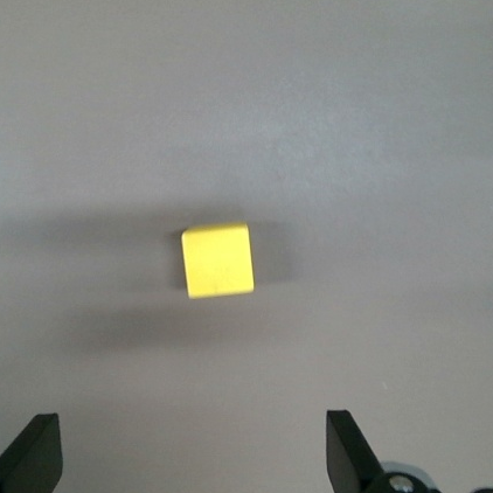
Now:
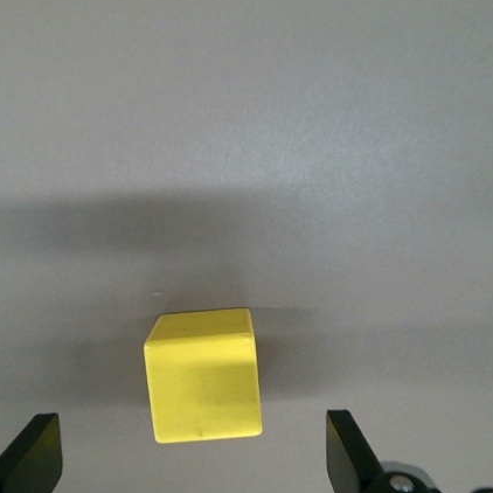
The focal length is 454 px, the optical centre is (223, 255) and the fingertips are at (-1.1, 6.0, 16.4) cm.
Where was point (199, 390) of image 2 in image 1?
[215, 262]
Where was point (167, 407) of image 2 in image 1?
[196, 273]
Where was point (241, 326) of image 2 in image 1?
[240, 224]
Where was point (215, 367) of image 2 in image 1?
[224, 248]
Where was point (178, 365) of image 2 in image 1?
[202, 246]
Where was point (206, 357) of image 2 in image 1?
[219, 241]
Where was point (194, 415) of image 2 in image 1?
[212, 277]
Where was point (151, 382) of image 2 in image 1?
[186, 257]
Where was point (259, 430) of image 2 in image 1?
[252, 288]
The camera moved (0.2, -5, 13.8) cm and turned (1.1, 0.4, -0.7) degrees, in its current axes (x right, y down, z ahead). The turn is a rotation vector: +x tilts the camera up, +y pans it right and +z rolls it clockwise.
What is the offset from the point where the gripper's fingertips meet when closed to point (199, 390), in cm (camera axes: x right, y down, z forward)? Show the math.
Same point in image 1: (215, 262)
Lens distortion: small
Without the rotation = (215, 262) rotated by (-1.1, -0.4, 0.7) degrees = (212, 271)
Parallax in y = 271 - 390 = -119 px
Pixels from centre = 271 - 255 = 16 px
Depth = (focal length × move down - pixels from centre × move ahead) / parallax = (454 × (-5) - 16 × 13.8) / (-119) = (-2270 - 220.8) / (-119) = -2490.8 / (-119) = 20.9 cm
Right of the camera = (x - centre x) × depth / focal length = (199 - 223) × 20.9 / 454 = -1.1 cm
Down from the camera = (y - centre y) × depth / focal length = (390 - 255) × 20.9 / 454 = 6.2 cm
Offset = (right, down, depth) - fingertips = (-1.1, 6.2, 20.9) - (-1.1, 6.0, 16.4) = (0.0, 0.2, 4.5) cm
Between the fingers? no
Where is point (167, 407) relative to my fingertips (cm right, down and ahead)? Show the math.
Same point in image 1: (196, 273)
Lens distortion: small
Without the rotation = (196, 273) rotated by (-1.1, -0.4, 0.7) degrees = (193, 281)
Parallax in y = 281 - 407 = -126 px
Pixels from centre = 281 - 255 = 26 px
Depth = (focal length × move down - pixels from centre × move ahead) / parallax = (454 × (-5) - 26 × 13.8) / (-126) = (-2270 - 358.8) / (-126) = -2628.8 / (-126) = 20.9 cm
Right of the camera = (x - centre x) × depth / focal length = (167 - 223) × 20.9 / 454 = -2.6 cm
Down from the camera = (y - centre y) × depth / focal length = (407 - 255) × 20.9 / 454 = 7.0 cm
Offset = (right, down, depth) - fingertips = (-2.6, 7.0, 20.9) - (-1.1, 6.0, 16.4) = (-1.5, 1.0, 4.5) cm
Between the fingers? no
